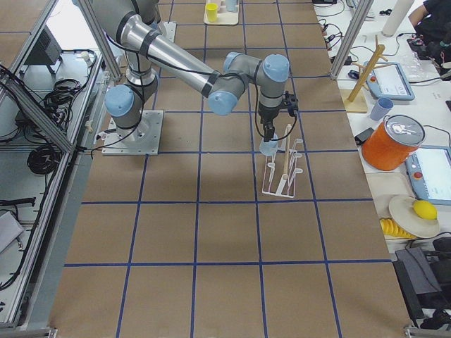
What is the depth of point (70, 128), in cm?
206.6
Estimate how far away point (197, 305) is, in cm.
87.9
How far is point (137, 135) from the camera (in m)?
1.169
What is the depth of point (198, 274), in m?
0.927
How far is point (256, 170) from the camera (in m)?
1.135
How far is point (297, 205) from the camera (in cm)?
105.0
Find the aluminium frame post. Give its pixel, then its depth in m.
(361, 13), 1.100 m
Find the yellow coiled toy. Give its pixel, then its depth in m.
(389, 227), 1.041 m
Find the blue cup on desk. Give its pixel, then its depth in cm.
(383, 105), 130.7 cm
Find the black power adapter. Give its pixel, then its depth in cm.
(358, 139), 126.0 cm
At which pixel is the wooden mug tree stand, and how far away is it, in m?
(356, 96), 1.420 m
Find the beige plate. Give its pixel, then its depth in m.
(403, 213), 1.071 m
